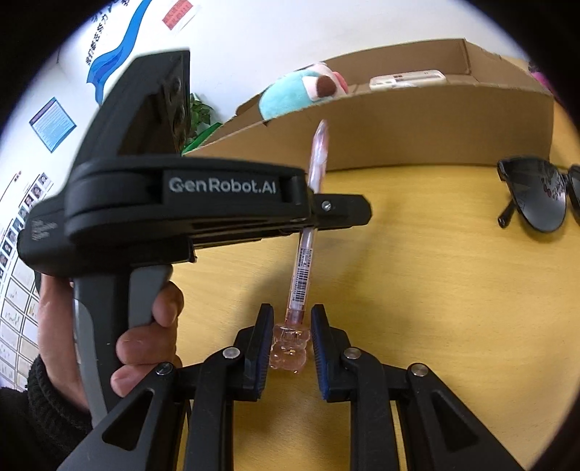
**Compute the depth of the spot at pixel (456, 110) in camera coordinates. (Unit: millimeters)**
108 mm.

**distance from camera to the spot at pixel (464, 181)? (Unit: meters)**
0.139 m.

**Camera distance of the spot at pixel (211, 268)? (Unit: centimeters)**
23.8 cm.

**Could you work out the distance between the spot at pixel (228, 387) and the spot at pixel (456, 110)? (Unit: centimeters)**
21.6 cm.

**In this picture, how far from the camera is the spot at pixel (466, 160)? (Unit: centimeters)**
14.3 cm.

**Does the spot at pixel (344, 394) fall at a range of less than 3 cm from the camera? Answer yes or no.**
No.

